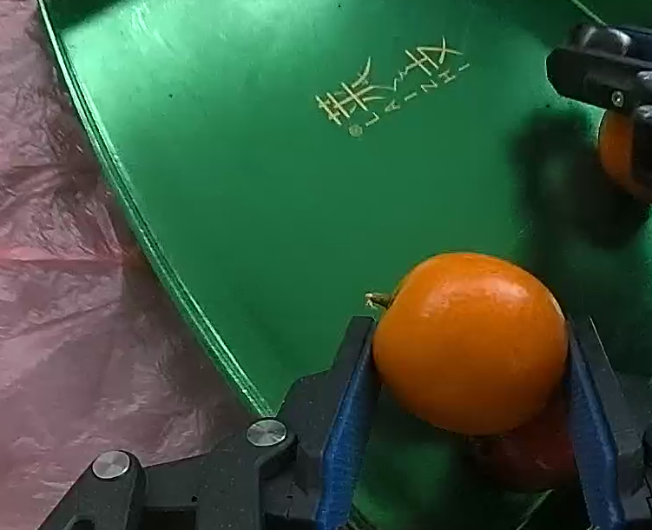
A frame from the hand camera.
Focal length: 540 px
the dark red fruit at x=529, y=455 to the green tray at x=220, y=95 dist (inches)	6.1
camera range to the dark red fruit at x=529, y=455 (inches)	4.3
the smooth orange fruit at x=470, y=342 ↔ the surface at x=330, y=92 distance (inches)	4.8
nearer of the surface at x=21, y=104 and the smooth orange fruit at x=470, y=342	smooth orange fruit at x=470, y=342
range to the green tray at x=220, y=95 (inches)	7.4
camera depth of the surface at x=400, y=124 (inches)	7.1
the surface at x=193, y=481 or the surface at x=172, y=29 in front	surface at x=193, y=481
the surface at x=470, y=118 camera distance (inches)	7.2
